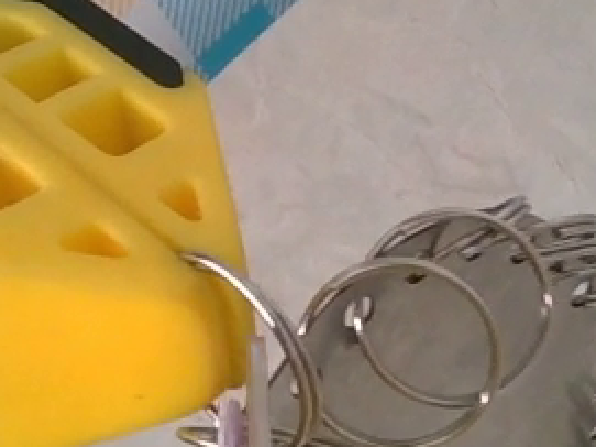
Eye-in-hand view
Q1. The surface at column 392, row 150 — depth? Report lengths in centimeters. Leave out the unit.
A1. 62.9

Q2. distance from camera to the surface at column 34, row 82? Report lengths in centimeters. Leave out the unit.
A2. 10.6

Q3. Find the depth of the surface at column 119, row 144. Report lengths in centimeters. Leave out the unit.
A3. 10.6

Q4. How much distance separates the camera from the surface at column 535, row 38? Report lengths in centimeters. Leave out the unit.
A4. 63.4

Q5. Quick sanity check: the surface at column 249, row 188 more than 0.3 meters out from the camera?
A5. Yes

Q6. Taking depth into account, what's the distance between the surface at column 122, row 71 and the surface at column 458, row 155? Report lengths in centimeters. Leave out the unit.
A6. 50.9

